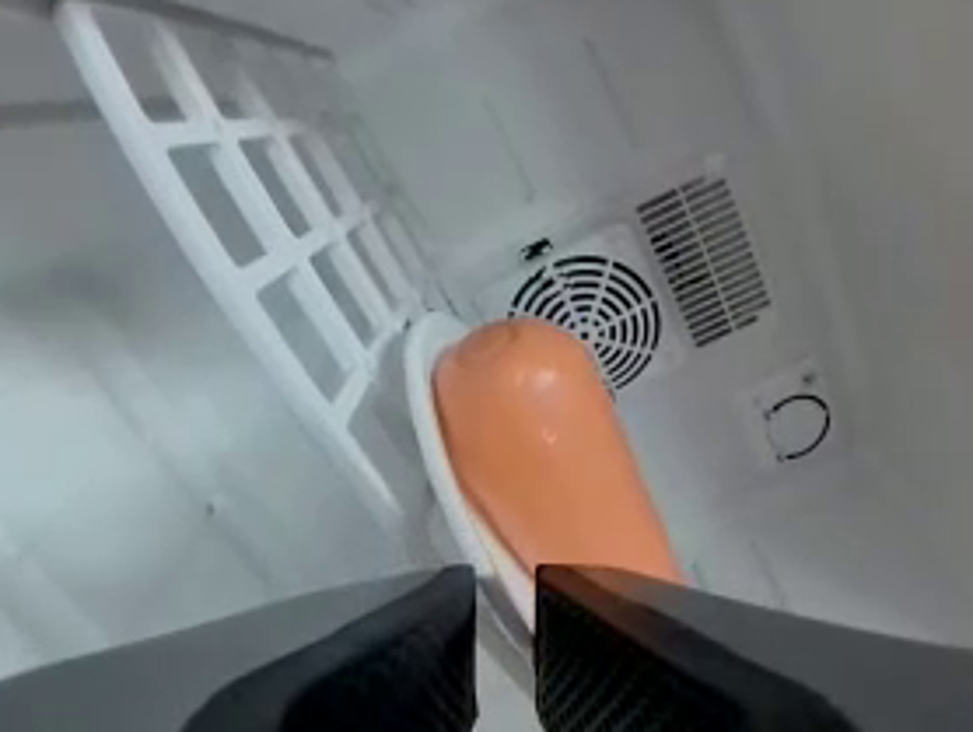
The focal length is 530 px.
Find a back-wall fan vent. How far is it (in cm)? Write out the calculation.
Location: (603, 313)
Edges: (538, 265), (656, 352)
Apparent size = sqrt((656 - 538)**2 + (352 - 265)**2) = 147 px
Real size ~ 7.8 cm
Depth = focal length * real size / apparent size = 530 * 7.8 / 147 = 28.1 cm
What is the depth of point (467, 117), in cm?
24.3
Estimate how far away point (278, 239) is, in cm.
12.3
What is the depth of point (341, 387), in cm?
12.9
